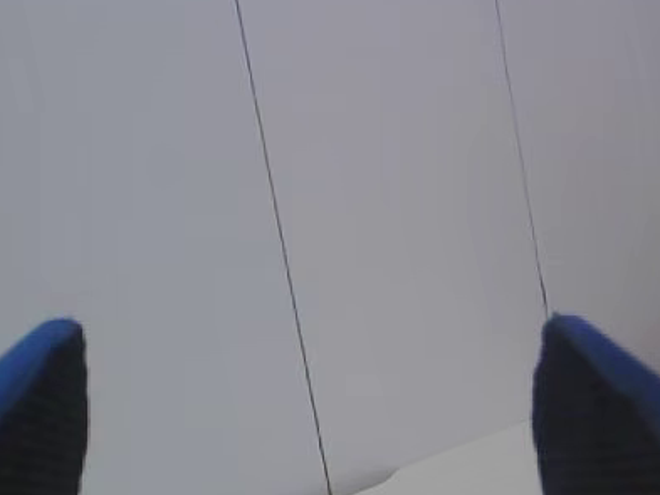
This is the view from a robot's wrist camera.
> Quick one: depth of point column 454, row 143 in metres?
1.21 m
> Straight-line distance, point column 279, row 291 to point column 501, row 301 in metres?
0.36 m
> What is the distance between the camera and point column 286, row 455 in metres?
1.18 m
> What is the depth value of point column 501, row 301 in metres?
1.28 m
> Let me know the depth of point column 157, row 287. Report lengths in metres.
1.07 m
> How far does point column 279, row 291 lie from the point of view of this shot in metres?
1.14 m
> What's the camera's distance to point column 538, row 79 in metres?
1.25 m
